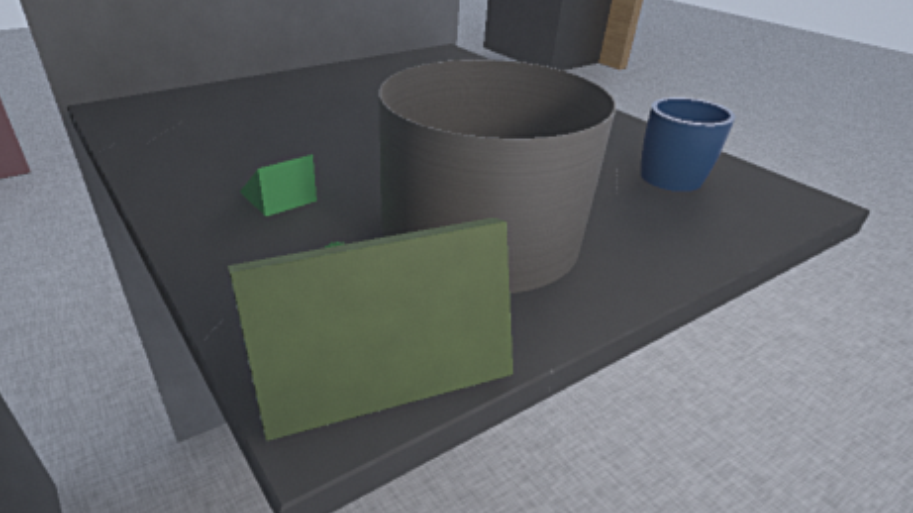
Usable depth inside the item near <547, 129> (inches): 5 in
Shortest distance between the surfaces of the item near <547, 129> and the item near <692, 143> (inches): 5 in
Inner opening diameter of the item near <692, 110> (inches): 3 in
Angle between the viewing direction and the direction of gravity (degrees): 57°
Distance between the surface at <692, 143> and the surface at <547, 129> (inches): 6 in
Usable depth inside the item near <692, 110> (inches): 3 in
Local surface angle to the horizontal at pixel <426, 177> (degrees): 90°
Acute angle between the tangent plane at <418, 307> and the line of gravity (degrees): 20°
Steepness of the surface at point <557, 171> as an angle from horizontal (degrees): 90°
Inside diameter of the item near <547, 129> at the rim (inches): 7 in
